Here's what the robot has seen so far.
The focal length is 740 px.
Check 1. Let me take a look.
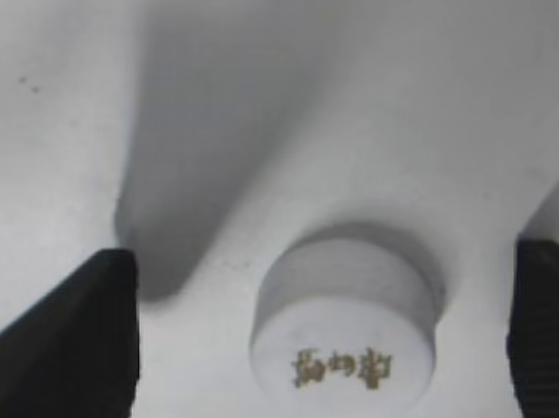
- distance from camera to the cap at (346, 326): 0.112 m
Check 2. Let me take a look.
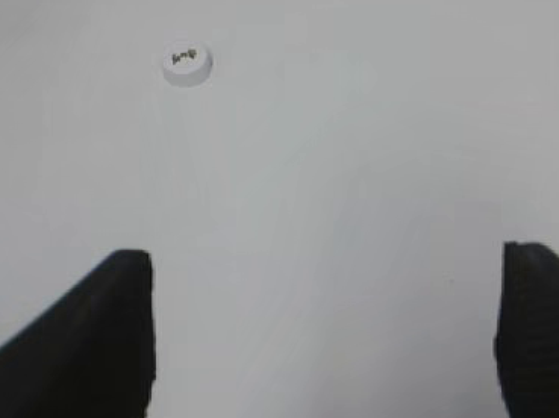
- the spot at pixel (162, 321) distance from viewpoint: 0.371 m
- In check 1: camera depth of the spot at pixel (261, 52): 0.101 m
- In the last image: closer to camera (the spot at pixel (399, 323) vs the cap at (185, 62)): the spot at pixel (399, 323)
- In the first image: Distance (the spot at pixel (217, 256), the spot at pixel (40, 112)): 0.036 m
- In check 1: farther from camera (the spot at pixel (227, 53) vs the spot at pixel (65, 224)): the spot at pixel (65, 224)
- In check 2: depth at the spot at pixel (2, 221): 0.408 m
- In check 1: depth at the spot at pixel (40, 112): 0.114 m
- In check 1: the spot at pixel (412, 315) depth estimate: 0.111 m
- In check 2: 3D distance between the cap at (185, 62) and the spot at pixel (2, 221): 0.133 m
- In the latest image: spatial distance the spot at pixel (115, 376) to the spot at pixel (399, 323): 0.268 m
